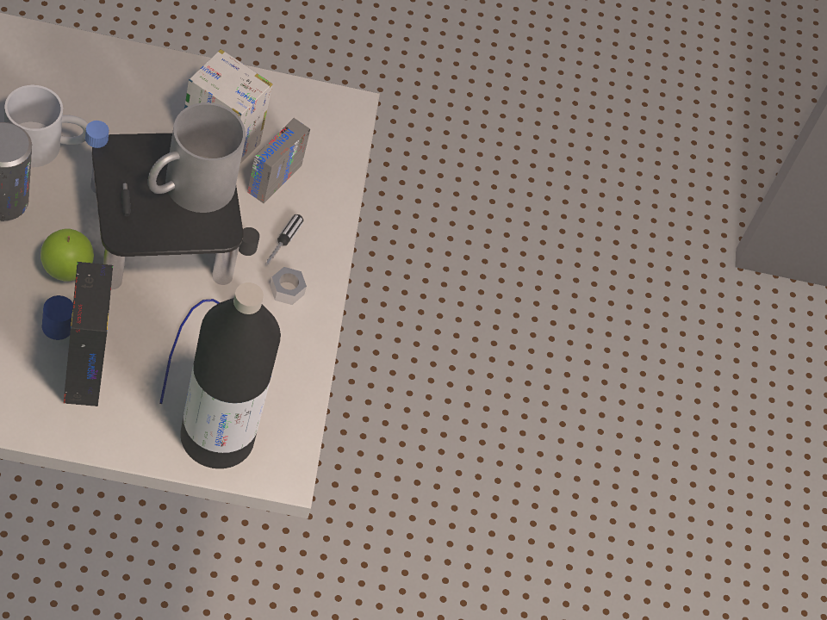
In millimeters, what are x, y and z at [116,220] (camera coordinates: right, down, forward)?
(-354, -106, 2561)

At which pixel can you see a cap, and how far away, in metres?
[96,133], 2.600 metres

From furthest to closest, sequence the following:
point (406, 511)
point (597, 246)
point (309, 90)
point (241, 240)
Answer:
1. point (597, 246)
2. point (406, 511)
3. point (309, 90)
4. point (241, 240)

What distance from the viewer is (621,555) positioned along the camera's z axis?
11.922 ft

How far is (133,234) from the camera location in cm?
255.4

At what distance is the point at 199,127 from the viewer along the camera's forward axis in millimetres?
2581

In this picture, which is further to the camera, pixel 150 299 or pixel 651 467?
pixel 651 467

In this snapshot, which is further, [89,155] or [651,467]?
[651,467]

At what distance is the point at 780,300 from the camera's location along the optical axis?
3.98 meters

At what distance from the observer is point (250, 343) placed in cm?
230.0

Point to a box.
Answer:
[88,333]

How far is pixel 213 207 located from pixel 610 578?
51.31 inches

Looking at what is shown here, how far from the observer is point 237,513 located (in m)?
3.54

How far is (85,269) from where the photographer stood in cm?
241.8

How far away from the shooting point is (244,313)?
2.27m

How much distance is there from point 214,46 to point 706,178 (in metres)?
0.97

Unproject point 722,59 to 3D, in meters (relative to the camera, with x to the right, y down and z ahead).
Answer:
(0.617, -0.500, 4.281)

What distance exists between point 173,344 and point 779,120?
1.97 meters

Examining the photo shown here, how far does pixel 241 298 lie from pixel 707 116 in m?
2.10
